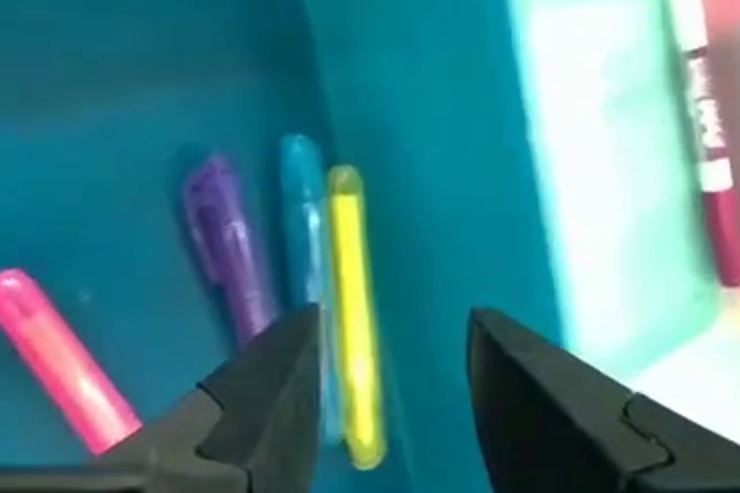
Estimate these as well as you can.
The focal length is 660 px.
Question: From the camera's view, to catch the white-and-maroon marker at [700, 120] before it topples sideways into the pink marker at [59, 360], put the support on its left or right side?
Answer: Left

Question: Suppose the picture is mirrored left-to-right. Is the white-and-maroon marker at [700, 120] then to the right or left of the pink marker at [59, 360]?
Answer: Left

